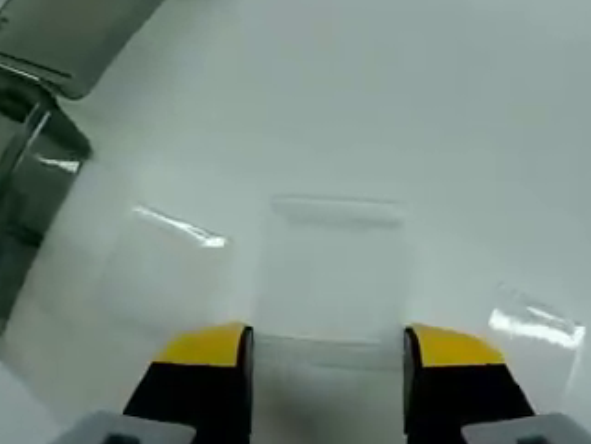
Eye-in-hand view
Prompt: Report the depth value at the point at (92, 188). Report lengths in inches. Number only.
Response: 7

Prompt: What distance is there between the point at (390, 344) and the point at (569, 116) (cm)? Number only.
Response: 14

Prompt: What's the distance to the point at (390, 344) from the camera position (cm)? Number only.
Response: 14

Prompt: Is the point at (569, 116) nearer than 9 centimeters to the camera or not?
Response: no

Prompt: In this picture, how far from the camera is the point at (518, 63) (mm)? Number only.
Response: 168

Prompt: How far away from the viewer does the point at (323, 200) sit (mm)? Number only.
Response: 155

